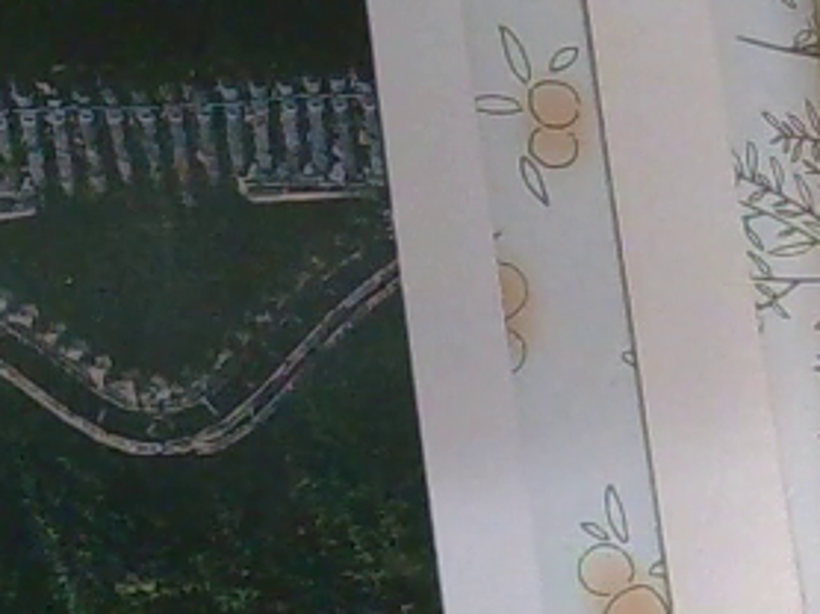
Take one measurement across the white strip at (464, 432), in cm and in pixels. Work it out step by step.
Actual span ≈ 1.6 cm
Opposite edges: (422, 438), (516, 425)
Span in the image = √((516 - 422)² + (438 - 425)²) = 95 px
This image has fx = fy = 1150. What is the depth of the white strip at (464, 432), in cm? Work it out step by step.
Depth = focal length · actual span / span in the image = 1150 · 1.6 / 95 = 19.4 cm
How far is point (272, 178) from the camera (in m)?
0.187
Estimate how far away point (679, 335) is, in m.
0.206
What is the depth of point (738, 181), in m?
0.214
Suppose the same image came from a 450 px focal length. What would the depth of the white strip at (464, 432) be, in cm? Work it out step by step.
Depth = focal length · actual span / span in the image = 450 · 1.6 / 95 = 7.6 cm
